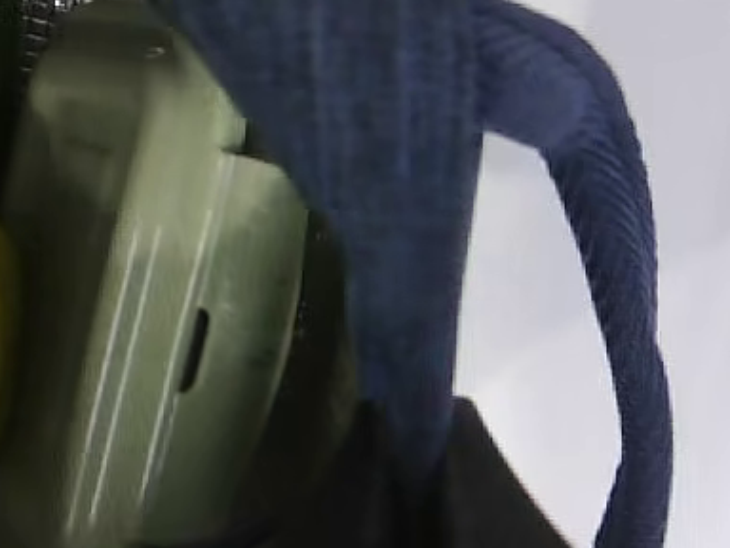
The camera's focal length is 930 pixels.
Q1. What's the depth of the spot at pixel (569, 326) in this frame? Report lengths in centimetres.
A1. 31.4 centimetres

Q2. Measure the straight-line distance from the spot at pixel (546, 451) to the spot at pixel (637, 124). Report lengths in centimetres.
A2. 11.6 centimetres

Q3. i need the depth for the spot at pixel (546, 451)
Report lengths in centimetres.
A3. 31.9 centimetres

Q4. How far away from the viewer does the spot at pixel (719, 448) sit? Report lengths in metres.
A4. 0.320 metres

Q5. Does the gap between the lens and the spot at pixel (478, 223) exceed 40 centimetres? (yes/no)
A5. No

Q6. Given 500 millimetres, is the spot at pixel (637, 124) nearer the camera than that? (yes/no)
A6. Yes

